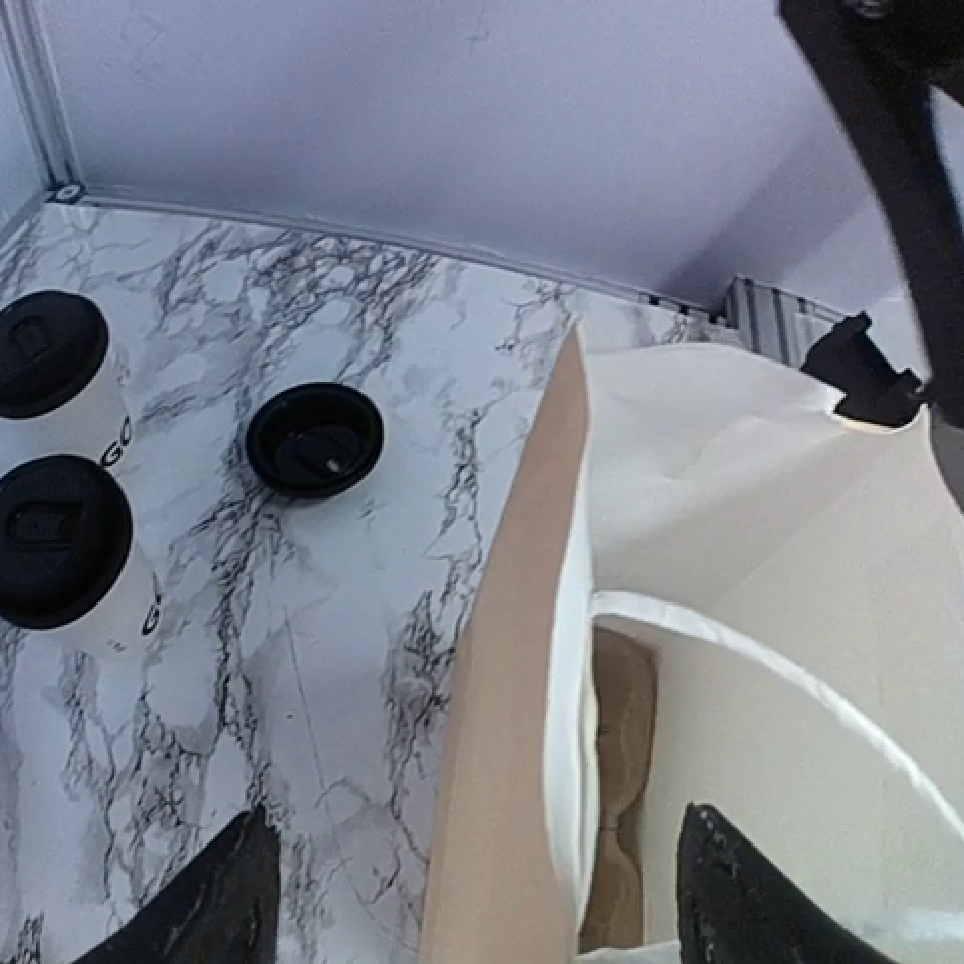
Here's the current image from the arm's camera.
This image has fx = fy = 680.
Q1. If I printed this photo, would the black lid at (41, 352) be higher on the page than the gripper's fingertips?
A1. Yes.

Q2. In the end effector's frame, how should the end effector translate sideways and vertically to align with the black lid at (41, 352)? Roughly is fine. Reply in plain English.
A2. Go 24 centimetres to the left and 3 centimetres up.

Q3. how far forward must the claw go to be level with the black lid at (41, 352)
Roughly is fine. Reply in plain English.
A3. Around 26 centimetres to go.

